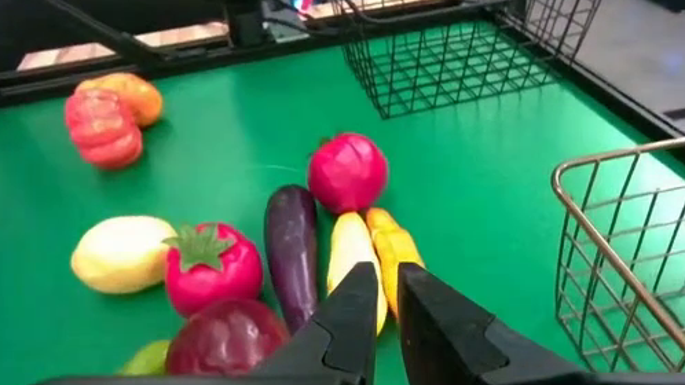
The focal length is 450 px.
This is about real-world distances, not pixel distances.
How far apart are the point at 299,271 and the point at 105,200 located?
24.6 centimetres

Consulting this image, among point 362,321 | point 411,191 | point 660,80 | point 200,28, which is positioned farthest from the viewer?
point 660,80

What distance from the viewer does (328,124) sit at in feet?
1.695

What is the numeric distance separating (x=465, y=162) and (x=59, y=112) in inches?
20.58

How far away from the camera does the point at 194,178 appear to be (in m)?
0.460

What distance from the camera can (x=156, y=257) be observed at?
0.332m

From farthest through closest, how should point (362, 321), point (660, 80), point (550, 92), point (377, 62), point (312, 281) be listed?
point (660, 80) → point (377, 62) → point (550, 92) → point (312, 281) → point (362, 321)

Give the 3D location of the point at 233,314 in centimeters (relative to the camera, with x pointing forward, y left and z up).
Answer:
(25.4, 6.2, -7.0)

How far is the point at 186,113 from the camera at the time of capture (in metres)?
0.563

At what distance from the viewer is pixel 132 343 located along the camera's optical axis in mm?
318

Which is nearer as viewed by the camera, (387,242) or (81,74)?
(387,242)

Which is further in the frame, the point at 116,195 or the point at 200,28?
the point at 200,28

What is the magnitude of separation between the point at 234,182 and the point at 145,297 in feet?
0.474

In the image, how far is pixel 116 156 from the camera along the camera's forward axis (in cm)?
45.6

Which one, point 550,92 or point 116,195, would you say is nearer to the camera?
point 116,195

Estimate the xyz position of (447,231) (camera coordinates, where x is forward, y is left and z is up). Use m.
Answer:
(0.374, -0.089, -0.033)

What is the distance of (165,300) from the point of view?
0.344 m

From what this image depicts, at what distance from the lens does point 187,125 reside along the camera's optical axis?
54.0cm

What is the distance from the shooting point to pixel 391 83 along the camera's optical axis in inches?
22.70

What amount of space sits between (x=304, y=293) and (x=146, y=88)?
1.152 ft

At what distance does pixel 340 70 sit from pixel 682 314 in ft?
1.548

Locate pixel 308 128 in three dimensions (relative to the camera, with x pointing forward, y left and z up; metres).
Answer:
(0.512, 0.038, 0.072)

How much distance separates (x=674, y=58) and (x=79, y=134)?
2890 millimetres
